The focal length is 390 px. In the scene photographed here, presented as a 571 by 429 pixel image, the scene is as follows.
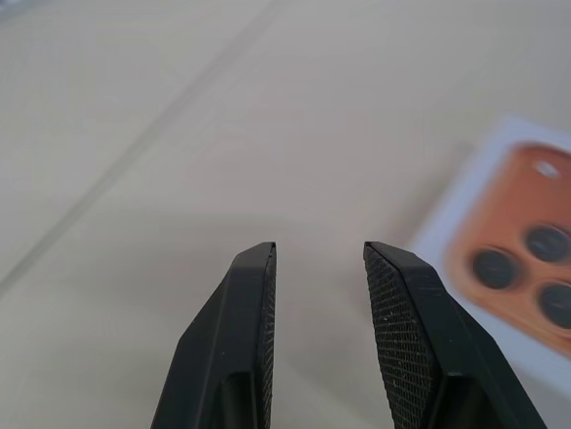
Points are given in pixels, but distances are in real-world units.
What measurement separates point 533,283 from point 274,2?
269 mm

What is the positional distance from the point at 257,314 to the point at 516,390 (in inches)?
1.64

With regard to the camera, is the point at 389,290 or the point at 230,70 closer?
the point at 389,290

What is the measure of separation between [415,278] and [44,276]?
0.16m

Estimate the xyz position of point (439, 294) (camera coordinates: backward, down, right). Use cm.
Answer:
(-6.9, 1.4, 2.7)

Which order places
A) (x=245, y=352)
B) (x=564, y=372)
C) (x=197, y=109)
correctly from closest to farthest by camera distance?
(x=245, y=352), (x=564, y=372), (x=197, y=109)

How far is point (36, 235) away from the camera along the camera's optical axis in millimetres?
177

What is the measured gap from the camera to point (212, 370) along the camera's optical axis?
59 millimetres

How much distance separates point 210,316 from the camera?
0.223 feet

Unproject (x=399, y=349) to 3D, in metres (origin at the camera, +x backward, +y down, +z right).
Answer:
(-0.072, 0.026, 0.021)

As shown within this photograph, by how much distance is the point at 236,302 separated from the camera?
0.227ft

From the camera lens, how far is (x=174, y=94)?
0.24 m

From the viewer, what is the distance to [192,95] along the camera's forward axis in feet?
0.77

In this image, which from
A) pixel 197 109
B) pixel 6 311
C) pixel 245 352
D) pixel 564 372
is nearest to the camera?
pixel 245 352

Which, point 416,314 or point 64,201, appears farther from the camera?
point 64,201

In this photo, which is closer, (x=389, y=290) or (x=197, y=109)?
(x=389, y=290)

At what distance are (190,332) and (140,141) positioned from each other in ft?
0.56

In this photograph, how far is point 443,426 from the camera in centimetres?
6.0

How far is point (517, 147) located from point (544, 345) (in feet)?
0.24

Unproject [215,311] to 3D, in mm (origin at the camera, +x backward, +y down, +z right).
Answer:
(-69, 17, -13)

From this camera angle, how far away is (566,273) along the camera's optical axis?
0.11 metres

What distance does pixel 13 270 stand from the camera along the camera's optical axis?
6.52 inches
